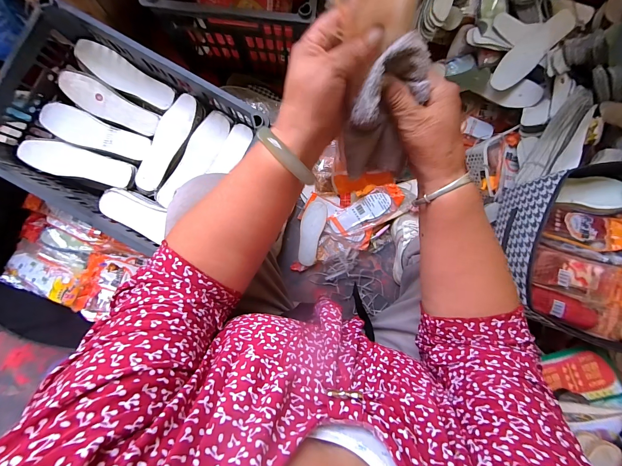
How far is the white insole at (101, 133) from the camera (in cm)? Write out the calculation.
Endpoints: (40, 111), (145, 156)
True span ≈ 24.9 cm
Span in pixels = √((145 - 40)² + (156 - 111)²) = 114 px
Focal length ≈ 280 px
Depth = focal length × true span / span in pixels = 280 × 24.9 / 114 = 61.2 cm
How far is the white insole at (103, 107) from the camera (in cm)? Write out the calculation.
Endpoints: (58, 77), (155, 131)
True span ≈ 24.3 cm
Span in pixels = √((155 - 58)² + (131 - 77)²) = 111 px
Depth = focal length × true span / span in pixels = 280 × 24.3 / 111 = 61.3 cm
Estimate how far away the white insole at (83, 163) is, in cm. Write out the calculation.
Endpoints: (17, 146), (132, 181)
True span ≈ 26.2 cm
Span in pixels = √((132 - 17)² + (181 - 146)²) = 120 px
Depth = focal length × true span / span in pixels = 280 × 26.2 / 120 = 61.1 cm
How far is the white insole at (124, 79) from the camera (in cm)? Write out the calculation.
Endpoints: (75, 43), (171, 105)
True span ≈ 25.1 cm
Span in pixels = √((171 - 75)² + (105 - 43)²) = 114 px
Depth = focal length × true span / span in pixels = 280 × 25.1 / 114 = 61.6 cm
